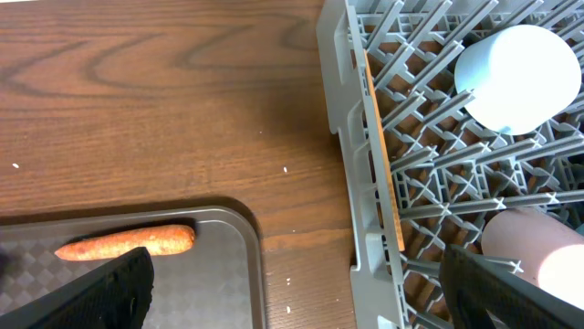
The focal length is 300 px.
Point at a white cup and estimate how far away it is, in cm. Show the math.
Pixel: (517, 68)
Edge pixels: (496, 33), (541, 123)
Apparent size = √((541 − 496)² + (123 − 33)²) = 101 px
Real size ≈ 10.3 cm
Distance from the camera = focal length × real size ÷ apparent size = 300 × 10.3 ÷ 101 = 30.6 cm
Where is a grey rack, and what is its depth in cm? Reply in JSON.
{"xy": [473, 172], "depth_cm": 34.6}
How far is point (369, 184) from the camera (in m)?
0.267
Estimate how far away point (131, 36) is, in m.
0.365
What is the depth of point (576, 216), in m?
0.341
